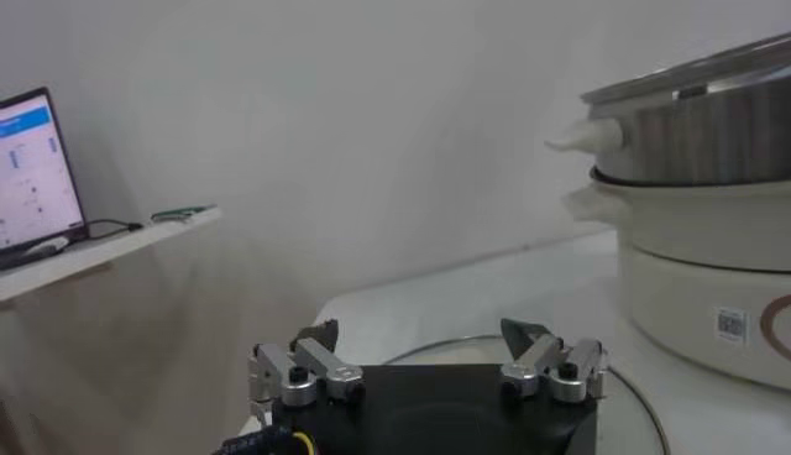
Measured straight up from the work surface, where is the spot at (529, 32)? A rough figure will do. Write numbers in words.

Thirty-two centimetres.

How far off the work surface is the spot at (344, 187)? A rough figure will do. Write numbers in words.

Eighteen centimetres.

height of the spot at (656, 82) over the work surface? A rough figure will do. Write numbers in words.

Twenty-two centimetres.

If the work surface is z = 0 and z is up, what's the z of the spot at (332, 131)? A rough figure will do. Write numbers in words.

Twenty-seven centimetres.

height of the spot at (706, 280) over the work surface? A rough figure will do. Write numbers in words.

Eight centimetres.

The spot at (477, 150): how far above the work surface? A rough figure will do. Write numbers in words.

Eighteen centimetres.

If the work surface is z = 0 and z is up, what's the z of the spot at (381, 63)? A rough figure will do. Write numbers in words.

Thirty-five centimetres.

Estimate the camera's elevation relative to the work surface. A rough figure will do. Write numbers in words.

Twenty-three centimetres.

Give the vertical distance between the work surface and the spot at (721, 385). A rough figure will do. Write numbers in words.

Zero centimetres.

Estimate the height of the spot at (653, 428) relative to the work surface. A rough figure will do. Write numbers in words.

Zero centimetres.

